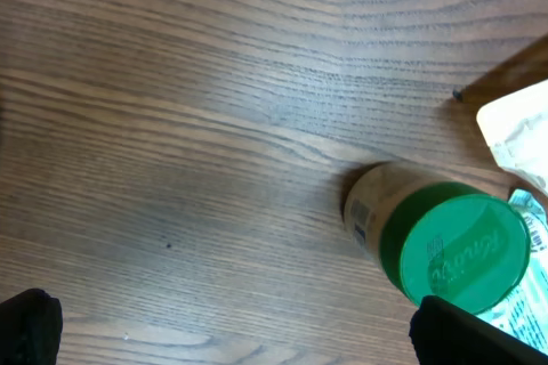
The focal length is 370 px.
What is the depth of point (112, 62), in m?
0.231
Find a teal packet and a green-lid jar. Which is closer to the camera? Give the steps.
Teal packet: pixel (534, 315), depth ≈ 24.9 cm
Green-lid jar: pixel (443, 235), depth ≈ 17.6 cm
Compare the depths: 17.6 < 24.9
Answer: green-lid jar
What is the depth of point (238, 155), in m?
0.247
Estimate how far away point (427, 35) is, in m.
0.235
